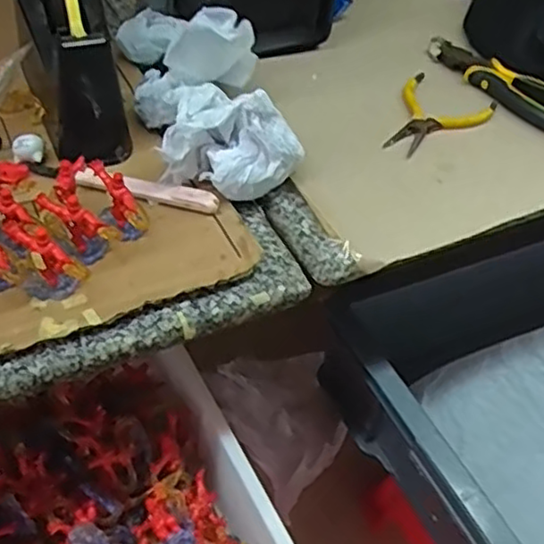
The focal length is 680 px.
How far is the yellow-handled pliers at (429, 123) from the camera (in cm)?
60.2
